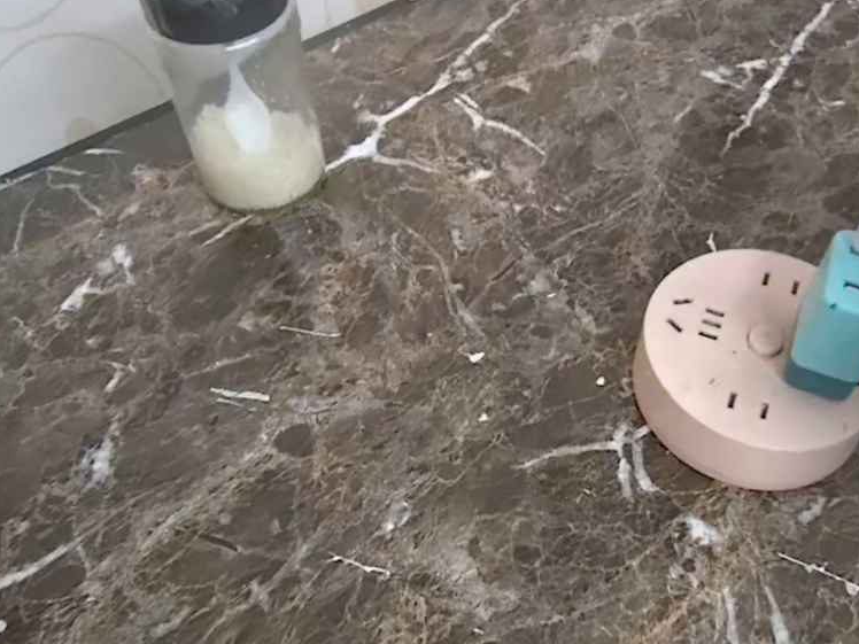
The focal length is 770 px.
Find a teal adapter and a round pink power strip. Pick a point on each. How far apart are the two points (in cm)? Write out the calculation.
Teal adapter: at (846, 311), depth ≈ 27.0 cm
Round pink power strip: at (763, 435), depth ≈ 29.5 cm
Gap in the image plane ≈ 4.6 cm
Depth gap = 29.5 - 27.0 = 2.5 cm
Total distance = √(gap in the image plane² + depth gap²) = √(4.6² + 2.5²) = 5.2 cm
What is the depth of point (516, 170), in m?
0.417
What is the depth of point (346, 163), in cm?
41.7
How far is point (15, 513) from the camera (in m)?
0.304
